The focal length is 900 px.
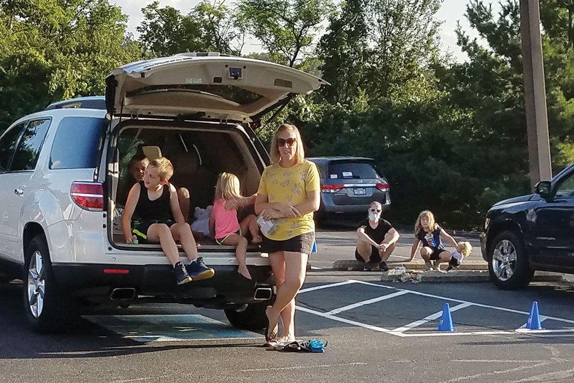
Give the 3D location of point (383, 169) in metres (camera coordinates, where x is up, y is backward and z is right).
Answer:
(0.60, -24.89, 2.67)

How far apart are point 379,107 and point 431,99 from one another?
1613mm

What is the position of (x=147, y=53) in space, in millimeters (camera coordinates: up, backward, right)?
(7606, -49719, -7688)

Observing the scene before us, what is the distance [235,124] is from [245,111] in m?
0.18

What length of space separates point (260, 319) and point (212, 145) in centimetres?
163

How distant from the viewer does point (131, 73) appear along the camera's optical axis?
21.3 feet

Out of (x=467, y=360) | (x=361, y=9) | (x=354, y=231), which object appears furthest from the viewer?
(x=361, y=9)

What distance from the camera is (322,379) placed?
6062 millimetres

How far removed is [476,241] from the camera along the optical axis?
63.7ft

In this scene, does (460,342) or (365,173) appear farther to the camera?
(365,173)

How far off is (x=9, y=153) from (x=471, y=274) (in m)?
6.42

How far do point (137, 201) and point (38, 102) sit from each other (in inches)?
965

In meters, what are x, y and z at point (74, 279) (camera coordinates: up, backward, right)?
(-0.66, -6.78, -1.60)

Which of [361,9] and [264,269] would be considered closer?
[264,269]

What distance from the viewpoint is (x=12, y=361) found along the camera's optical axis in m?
6.37

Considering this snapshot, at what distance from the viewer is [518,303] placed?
10156 millimetres

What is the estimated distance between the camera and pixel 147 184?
7309mm

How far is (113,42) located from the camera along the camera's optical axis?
42.3 m

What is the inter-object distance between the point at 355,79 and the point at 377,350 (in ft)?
114

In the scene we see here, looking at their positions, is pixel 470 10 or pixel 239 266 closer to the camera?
pixel 239 266

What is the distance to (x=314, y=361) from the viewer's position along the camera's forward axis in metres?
6.68

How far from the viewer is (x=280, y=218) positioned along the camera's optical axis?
270 inches

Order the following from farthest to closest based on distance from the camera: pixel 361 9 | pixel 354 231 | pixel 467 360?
1. pixel 361 9
2. pixel 354 231
3. pixel 467 360
